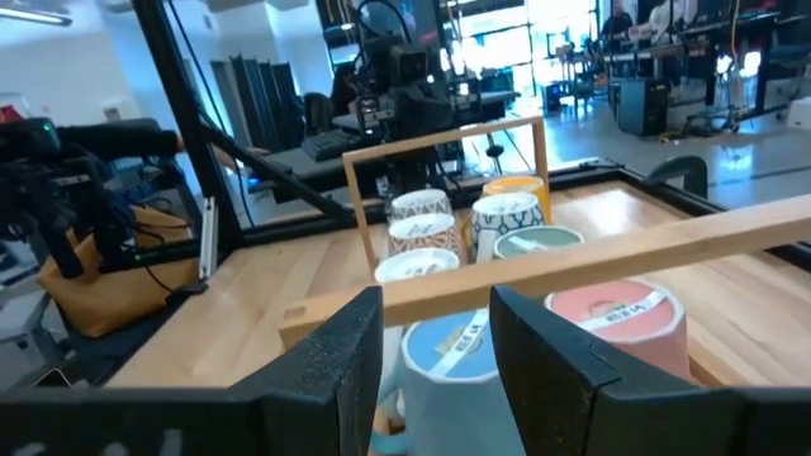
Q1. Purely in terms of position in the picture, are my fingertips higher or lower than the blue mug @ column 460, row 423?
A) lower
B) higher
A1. B

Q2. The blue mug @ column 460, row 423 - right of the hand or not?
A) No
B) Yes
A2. B

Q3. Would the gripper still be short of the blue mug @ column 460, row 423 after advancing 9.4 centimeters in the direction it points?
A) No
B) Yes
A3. A

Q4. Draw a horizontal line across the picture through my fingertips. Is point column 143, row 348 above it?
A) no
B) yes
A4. A

